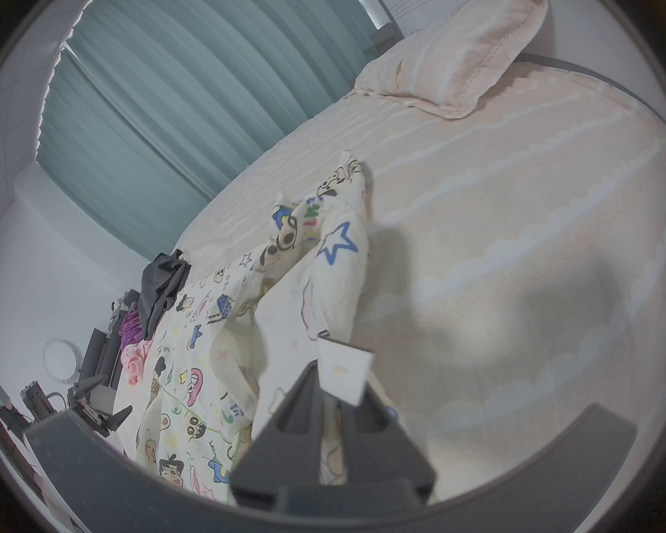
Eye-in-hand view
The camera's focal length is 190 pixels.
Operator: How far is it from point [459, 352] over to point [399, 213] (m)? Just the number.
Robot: 0.120
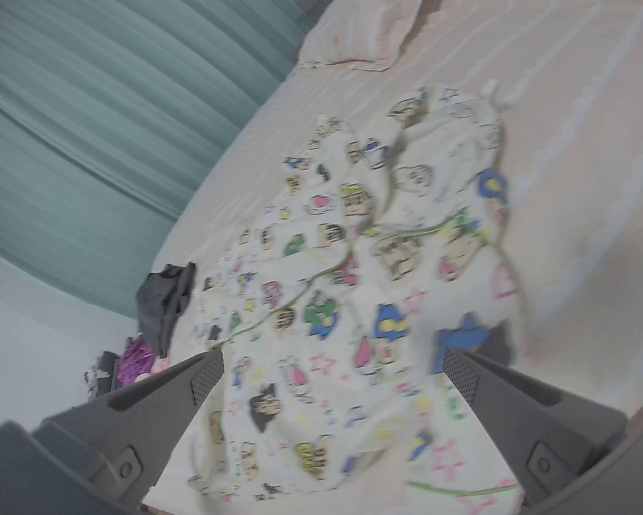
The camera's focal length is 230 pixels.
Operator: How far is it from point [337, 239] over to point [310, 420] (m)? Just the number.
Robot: 0.193
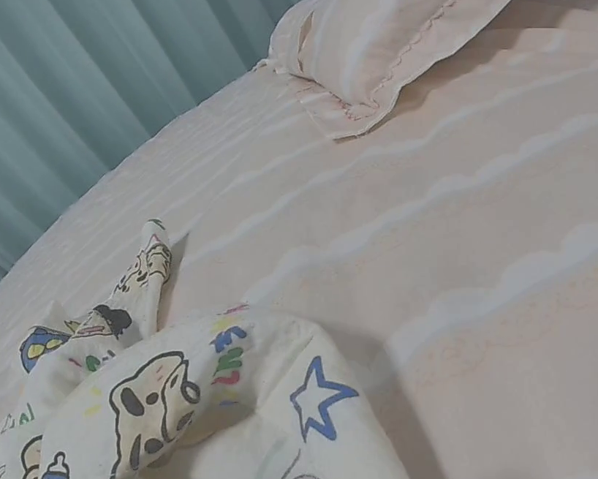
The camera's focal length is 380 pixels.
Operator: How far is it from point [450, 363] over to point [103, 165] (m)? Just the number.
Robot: 1.586
